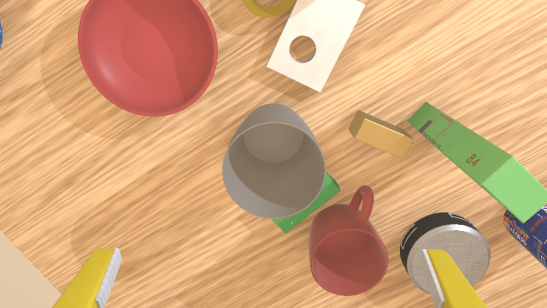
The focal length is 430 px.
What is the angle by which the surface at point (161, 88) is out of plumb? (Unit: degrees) 66 deg
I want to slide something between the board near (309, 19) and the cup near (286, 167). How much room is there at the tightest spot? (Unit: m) 0.025 metres
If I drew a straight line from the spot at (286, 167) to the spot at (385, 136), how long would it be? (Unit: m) 0.097 metres
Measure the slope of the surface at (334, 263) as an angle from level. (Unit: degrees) 82 deg
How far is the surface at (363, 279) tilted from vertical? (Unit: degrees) 2 deg
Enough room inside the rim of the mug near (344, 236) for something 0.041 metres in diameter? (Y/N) Y
